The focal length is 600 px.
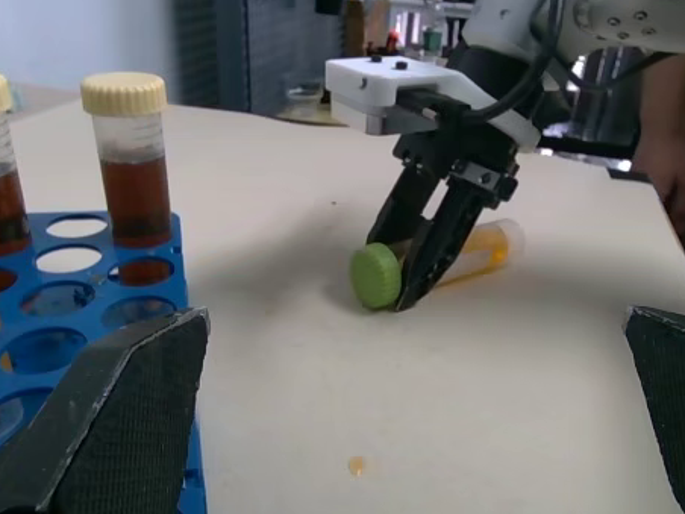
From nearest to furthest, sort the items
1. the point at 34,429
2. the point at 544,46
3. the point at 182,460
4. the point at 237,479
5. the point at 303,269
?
1. the point at 34,429
2. the point at 182,460
3. the point at 237,479
4. the point at 544,46
5. the point at 303,269

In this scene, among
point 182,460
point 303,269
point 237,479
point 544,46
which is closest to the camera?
point 182,460

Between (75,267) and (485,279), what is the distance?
0.229 metres

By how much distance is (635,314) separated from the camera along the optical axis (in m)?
0.097

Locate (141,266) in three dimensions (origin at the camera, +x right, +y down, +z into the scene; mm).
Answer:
(-91, 4, 275)

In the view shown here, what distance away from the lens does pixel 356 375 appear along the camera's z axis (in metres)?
0.278

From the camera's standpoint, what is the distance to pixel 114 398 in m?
0.068

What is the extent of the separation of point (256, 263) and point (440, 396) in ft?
0.497

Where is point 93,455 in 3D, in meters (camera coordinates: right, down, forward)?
(-0.026, 0.021, 0.063)

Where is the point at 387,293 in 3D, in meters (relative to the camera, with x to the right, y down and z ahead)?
(0.024, 0.019, 0.318)

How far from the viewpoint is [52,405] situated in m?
0.067

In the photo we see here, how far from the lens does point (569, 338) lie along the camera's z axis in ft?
1.026

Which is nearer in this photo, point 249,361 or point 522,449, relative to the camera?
point 522,449

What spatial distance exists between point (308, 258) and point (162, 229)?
111mm

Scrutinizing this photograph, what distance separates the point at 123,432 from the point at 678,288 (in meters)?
0.389

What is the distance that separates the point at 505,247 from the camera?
0.382 metres

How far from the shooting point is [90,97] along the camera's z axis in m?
0.248

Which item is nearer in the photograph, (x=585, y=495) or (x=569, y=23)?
(x=585, y=495)

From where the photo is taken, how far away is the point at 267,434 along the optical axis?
9.48 inches

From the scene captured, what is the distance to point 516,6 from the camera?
0.290 metres

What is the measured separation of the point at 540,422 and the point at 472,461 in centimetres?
4.2

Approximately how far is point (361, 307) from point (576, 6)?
183 millimetres

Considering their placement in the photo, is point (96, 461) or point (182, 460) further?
point (182, 460)
